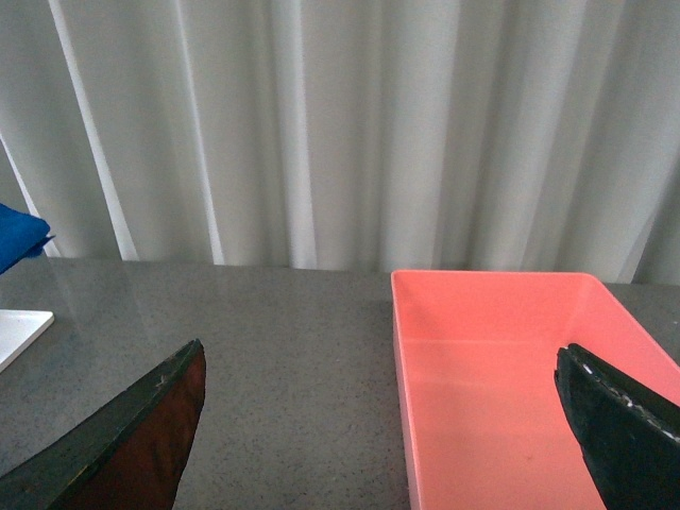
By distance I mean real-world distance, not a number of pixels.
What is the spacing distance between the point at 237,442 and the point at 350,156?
41.9 centimetres

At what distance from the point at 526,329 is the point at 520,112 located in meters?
0.294

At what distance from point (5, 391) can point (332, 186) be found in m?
0.488

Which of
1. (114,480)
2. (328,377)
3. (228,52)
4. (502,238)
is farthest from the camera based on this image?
(502,238)

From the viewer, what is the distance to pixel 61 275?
71.2 centimetres

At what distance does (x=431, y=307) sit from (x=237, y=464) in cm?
28.6

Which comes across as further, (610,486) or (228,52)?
(228,52)

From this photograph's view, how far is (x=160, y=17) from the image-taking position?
55.9 cm

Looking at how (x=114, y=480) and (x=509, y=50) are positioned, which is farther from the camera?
(x=509, y=50)

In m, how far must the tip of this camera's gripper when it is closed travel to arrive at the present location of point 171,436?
0.047

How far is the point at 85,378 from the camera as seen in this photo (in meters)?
0.502

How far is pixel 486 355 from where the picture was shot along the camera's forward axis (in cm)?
53.4

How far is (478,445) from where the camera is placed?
418 mm

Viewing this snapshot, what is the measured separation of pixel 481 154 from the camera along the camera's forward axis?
0.633m

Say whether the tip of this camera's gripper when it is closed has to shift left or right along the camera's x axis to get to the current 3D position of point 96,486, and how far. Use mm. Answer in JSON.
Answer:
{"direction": "left", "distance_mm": 45}

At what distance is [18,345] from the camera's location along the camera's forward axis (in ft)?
1.782

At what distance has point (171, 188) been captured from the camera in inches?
27.61

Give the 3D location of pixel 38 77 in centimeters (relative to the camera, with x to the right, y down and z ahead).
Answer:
(-44.9, -27.3, 62.4)

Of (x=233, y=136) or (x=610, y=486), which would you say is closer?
(x=610, y=486)

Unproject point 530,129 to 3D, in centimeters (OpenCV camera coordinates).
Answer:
(25.8, -17.8, 57.2)

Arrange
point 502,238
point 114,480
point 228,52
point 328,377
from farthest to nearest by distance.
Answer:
point 502,238 → point 228,52 → point 328,377 → point 114,480

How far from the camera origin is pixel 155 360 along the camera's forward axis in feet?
1.729

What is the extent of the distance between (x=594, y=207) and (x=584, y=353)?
66.4 centimetres

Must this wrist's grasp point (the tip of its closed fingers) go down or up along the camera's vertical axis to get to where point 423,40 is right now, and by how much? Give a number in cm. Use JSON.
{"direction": "up", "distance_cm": 30.3}

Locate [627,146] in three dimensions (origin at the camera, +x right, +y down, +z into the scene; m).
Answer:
(0.405, -0.161, 0.592)

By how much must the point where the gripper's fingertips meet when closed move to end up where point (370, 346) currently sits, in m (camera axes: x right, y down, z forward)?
(0.030, 0.089, 0.445)

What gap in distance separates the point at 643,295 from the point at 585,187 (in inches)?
7.56
